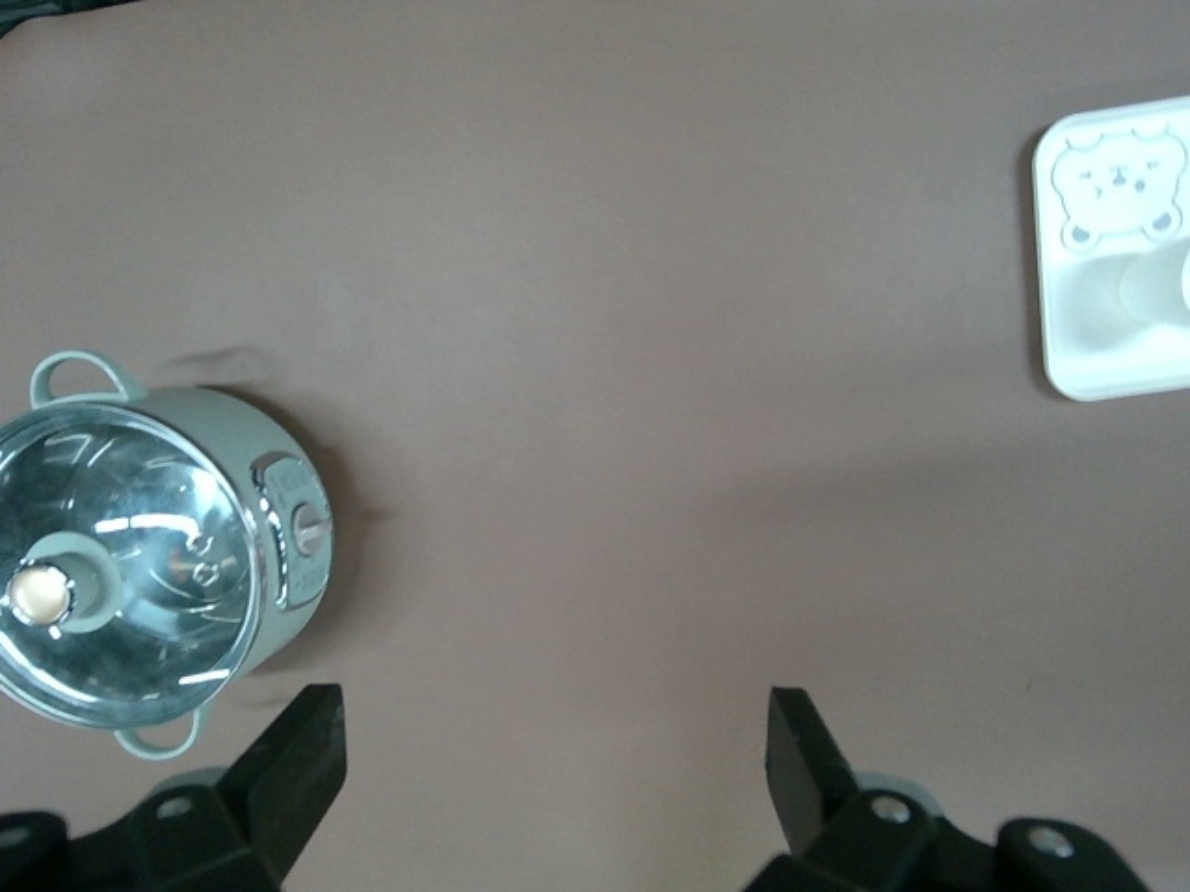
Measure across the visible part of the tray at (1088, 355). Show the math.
Physical size ~ 22.5 cm
Opposite edges: (1110, 108), (1110, 398)
Size in pixels = 398 - 108 = 290 px
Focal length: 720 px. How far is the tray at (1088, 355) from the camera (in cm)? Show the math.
Distance = focal length * physical size / size in pixels = 720 * 22.5 / 290 = 55.9 cm
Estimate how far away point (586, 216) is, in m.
0.589
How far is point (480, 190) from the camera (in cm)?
59.0
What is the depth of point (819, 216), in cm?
58.0
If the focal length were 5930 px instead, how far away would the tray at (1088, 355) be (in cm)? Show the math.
Distance = focal length * physical size / size in pixels = 5930 * 22.5 / 290 = 460.1 cm
